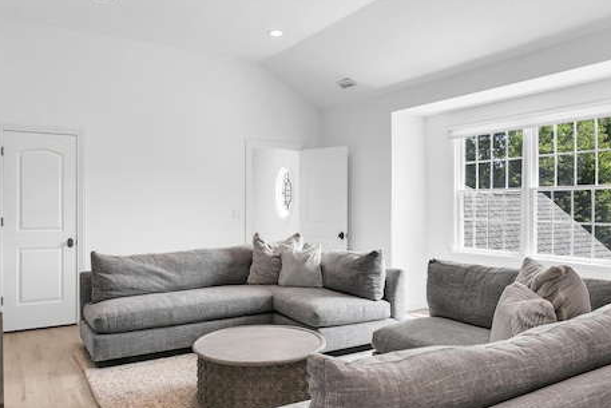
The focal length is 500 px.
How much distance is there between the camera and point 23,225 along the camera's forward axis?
4.92 m

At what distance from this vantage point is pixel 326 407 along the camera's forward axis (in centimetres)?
110

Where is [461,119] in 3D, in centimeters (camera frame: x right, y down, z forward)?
(166, -89, 529)

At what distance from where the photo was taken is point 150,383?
3.29 m

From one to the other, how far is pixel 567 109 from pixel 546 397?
12.1 feet

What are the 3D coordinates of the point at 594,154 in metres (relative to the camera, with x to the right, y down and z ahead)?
(2.46, -0.42, 4.20)

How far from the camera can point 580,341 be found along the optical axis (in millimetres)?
1500

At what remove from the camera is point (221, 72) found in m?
6.00

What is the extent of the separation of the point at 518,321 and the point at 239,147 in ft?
15.1

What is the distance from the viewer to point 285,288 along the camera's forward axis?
438 cm

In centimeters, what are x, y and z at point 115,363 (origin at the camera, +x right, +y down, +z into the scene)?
(-138, 116, 368)

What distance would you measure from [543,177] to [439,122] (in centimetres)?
136

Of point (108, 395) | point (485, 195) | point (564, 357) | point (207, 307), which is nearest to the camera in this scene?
point (564, 357)

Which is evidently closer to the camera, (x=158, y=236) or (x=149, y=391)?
(x=149, y=391)

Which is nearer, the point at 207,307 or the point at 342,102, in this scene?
the point at 207,307

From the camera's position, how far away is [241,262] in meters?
4.68

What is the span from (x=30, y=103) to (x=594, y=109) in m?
5.12

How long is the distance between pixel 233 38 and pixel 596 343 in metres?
4.70

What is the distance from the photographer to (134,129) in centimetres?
548

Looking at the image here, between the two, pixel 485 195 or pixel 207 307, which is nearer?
pixel 207 307

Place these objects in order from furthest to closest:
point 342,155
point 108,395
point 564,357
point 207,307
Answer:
point 342,155 → point 207,307 → point 108,395 → point 564,357

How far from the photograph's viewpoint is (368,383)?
3.64ft

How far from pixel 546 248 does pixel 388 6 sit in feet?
8.55
